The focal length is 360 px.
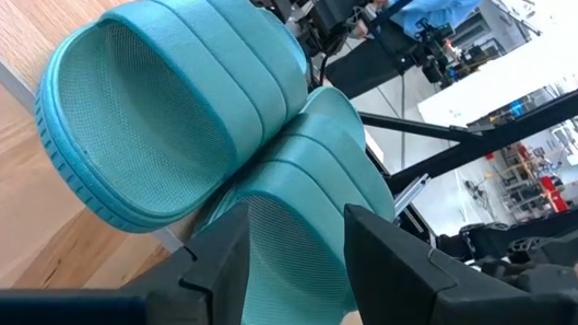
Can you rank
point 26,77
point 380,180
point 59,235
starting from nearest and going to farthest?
point 26,77, point 380,180, point 59,235

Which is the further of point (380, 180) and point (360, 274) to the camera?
point (380, 180)

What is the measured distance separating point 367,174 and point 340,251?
5.8cm

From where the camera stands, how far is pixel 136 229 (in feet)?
0.46

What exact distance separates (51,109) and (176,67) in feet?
0.17

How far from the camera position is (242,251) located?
8.4 cm

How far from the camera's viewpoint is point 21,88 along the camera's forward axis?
0.15m

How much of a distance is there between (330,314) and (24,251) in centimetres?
22.5

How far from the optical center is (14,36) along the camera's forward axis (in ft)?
0.50

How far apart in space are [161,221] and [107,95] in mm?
61

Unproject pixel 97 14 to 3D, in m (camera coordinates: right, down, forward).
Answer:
(-0.113, -0.087, 0.200)

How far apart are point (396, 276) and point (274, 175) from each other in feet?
0.37

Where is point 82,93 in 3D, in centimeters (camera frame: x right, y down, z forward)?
(-8.4, -2.8, 13.9)

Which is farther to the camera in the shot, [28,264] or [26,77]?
[28,264]

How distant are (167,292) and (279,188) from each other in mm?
120

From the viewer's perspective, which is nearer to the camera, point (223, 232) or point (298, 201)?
point (223, 232)

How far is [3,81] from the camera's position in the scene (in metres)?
0.15

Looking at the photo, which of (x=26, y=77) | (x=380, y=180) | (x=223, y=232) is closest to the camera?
(x=223, y=232)

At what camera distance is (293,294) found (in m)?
0.19

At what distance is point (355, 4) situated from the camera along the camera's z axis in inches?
19.75

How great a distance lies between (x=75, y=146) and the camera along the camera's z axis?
12.3 centimetres

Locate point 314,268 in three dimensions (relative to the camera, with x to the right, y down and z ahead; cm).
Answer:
(1.3, 5.6, 18.9)

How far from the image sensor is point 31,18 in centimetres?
16.4
